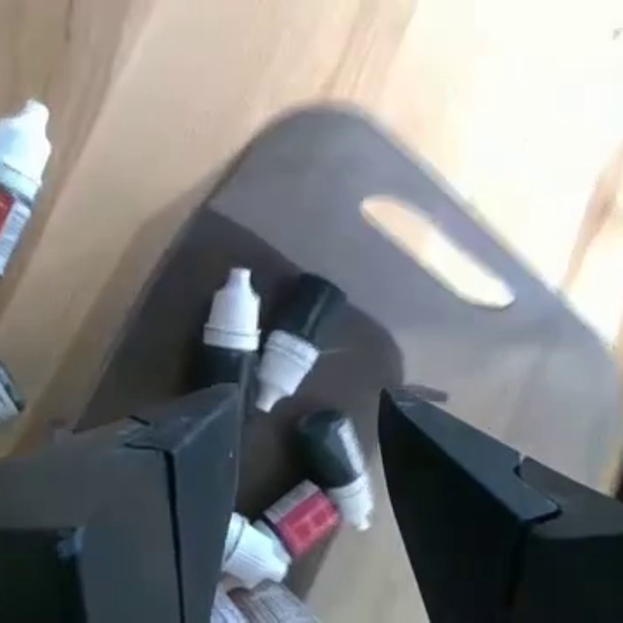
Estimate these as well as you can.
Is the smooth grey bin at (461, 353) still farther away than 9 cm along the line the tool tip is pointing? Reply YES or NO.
YES
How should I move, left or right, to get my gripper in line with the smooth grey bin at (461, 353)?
right
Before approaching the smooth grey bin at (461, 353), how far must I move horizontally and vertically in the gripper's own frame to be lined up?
7.6 cm to the right, 4.7 cm down
